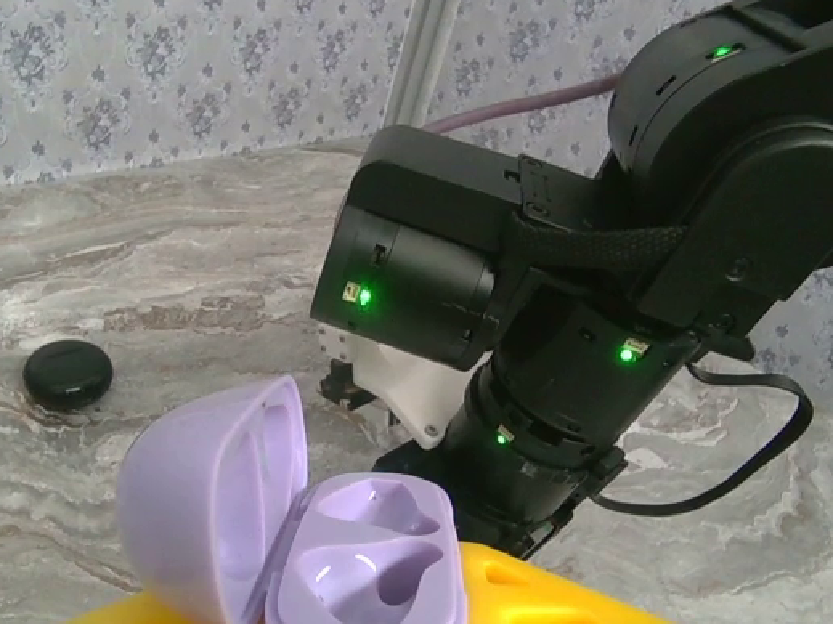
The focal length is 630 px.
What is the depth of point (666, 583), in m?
0.373
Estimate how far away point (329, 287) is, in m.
0.203
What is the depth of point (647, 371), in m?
0.199
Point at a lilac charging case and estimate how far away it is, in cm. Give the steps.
Position in the image: (373, 610)
Edge pixels: (125, 553), (459, 553)
Size in pixels = 459 − 125 = 334 px
Actual size ≈ 3.7 cm
Distance from the camera = focal length × actual size ÷ size in pixels = 630 × 3.7 ÷ 334 = 7.0 cm
